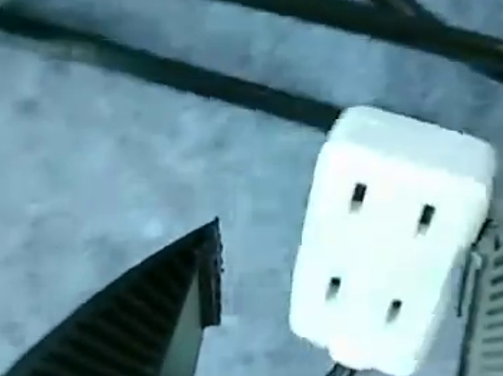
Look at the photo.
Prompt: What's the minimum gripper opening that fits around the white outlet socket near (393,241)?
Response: 2.8 centimetres.

